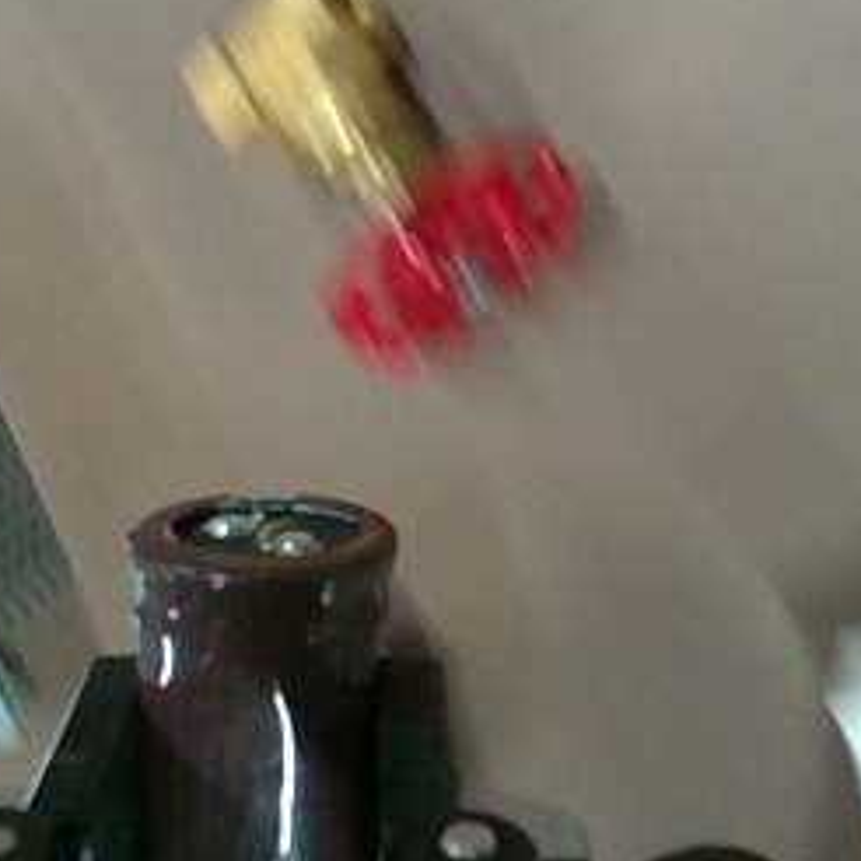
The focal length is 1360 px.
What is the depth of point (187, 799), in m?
0.14
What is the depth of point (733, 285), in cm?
25.4
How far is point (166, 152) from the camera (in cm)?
29.1
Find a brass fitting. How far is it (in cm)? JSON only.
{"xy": [309, 78], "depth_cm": 24.9}
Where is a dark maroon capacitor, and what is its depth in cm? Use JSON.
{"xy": [260, 589], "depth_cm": 13.9}
